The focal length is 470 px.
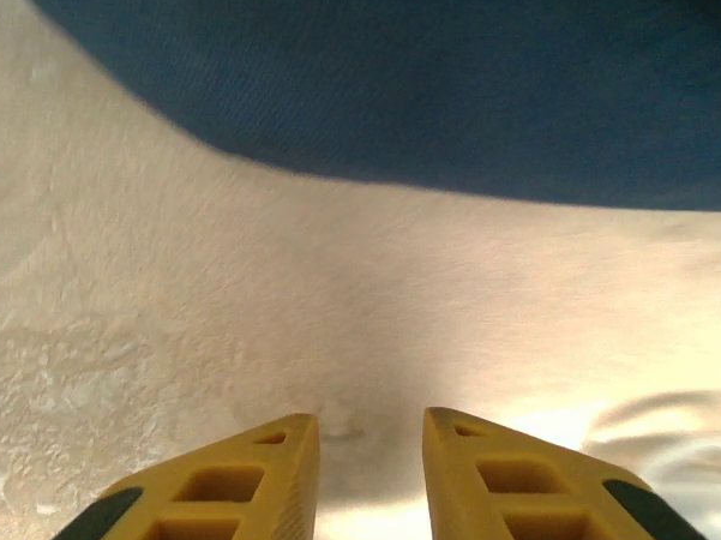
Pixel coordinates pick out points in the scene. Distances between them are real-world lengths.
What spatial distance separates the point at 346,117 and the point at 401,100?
0.013 metres

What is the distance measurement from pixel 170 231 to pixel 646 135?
0.373 feet

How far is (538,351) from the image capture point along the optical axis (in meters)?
0.113

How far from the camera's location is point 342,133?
10.6cm

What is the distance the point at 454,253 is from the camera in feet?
0.364

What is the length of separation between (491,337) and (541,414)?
0.023 meters

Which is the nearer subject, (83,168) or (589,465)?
(589,465)

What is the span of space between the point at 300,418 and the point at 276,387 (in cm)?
2.4

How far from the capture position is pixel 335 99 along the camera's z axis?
105 mm

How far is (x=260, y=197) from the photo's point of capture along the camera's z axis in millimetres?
108

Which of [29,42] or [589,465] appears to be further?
[29,42]

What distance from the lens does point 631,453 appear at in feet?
0.381

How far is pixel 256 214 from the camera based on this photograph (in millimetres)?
108

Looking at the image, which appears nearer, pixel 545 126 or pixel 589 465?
pixel 589 465

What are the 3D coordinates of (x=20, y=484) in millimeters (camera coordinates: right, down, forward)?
(-77, 49, 107)

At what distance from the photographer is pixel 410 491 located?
0.113 m

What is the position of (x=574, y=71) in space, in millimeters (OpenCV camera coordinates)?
(50, -46, 106)

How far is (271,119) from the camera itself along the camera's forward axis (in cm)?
10.5

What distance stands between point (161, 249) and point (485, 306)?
77mm

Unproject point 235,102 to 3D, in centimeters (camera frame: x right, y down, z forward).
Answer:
(-2.8, -3.8, 10.4)

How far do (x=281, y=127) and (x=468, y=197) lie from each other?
46 millimetres
